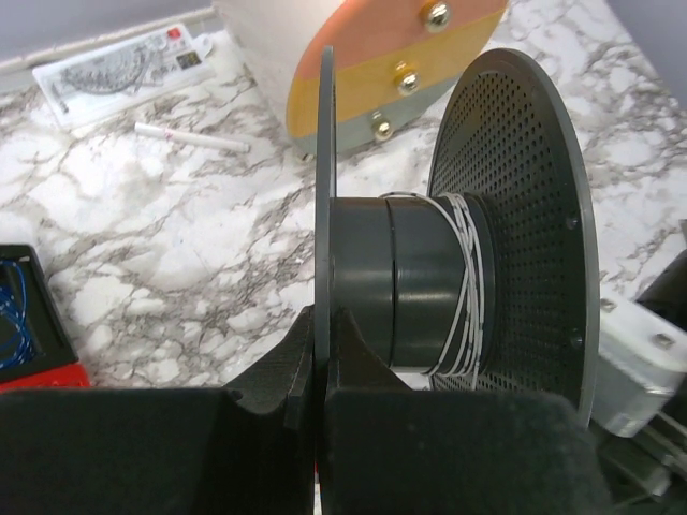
In this picture, how far from the camera is the point at (427, 151), in cm? Roughly is fine. 53 centimetres.
Which is at less depth: the point at (668, 283) or the point at (249, 246)? The point at (668, 283).
Report the depth difference of the point at (474, 223) with respect to the point at (273, 382). Use cm. Roughly is fine. 8 centimetres.
Distance of the point at (427, 497) from the lens, in cm? Roughly is fine. 3 centimetres.
